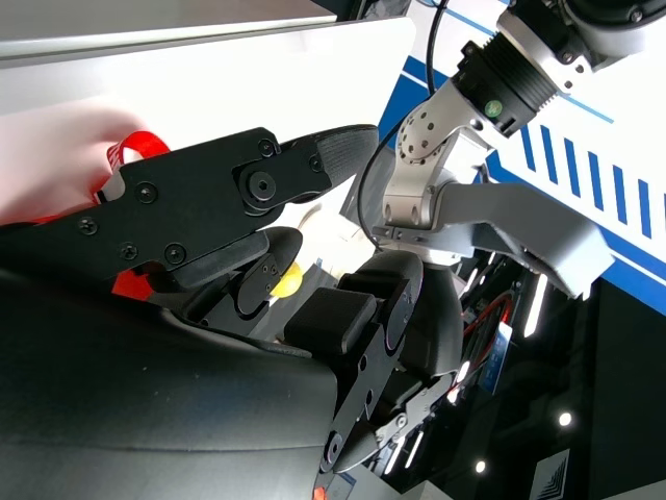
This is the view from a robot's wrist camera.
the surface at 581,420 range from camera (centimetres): 279
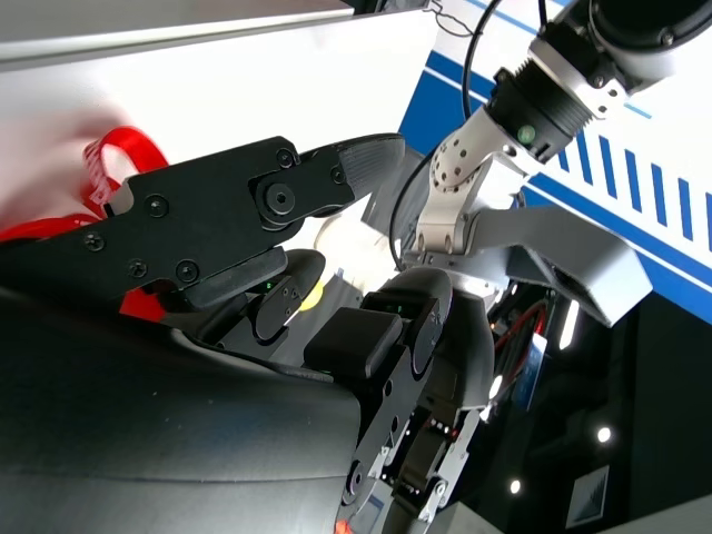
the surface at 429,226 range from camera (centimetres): 32
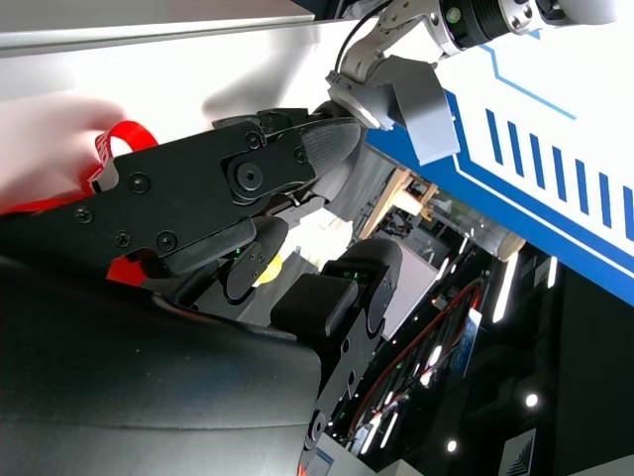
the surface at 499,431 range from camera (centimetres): 295
